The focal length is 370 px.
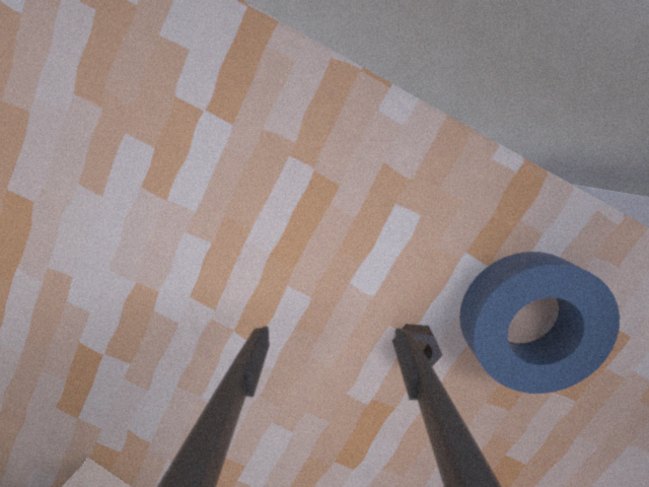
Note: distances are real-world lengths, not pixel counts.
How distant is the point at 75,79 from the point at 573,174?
0.674 m

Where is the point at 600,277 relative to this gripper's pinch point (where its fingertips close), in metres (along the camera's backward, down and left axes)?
(-0.037, -0.018, -0.125)

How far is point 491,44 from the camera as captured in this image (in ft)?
1.053

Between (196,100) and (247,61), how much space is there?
27mm

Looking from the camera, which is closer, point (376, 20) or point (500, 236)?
point (500, 236)

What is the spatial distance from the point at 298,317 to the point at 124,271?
0.281ft

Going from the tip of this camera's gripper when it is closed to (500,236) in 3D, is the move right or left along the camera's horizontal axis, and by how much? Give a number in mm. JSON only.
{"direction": "right", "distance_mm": 77}

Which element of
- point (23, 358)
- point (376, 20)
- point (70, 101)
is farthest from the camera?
point (376, 20)

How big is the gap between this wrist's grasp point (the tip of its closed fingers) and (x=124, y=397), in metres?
0.131

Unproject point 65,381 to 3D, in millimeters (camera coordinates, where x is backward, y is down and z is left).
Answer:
(-194, 72, 135)

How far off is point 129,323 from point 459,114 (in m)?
0.582

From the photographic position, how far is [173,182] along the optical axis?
0.166 meters

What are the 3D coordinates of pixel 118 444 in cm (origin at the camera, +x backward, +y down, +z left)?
(-20.3, 11.0, 11.2)

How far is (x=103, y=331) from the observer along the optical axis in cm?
18.6

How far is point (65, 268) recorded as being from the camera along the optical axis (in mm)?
178

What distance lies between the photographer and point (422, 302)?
17.8 cm

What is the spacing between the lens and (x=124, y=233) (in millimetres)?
173

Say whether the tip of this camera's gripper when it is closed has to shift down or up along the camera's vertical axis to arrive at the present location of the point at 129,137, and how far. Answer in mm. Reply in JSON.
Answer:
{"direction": "up", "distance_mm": 80}

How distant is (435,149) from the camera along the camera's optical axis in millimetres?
160

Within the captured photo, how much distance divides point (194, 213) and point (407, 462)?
0.171 m

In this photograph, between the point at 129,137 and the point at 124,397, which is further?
the point at 124,397

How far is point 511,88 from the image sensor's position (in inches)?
15.47

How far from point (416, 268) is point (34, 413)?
214mm

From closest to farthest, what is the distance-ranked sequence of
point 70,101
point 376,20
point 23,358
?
point 70,101 < point 23,358 < point 376,20

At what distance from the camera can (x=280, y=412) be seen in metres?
0.196

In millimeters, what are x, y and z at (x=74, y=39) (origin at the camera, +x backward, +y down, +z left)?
(-152, -83, 102)

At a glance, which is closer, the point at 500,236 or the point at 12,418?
the point at 500,236
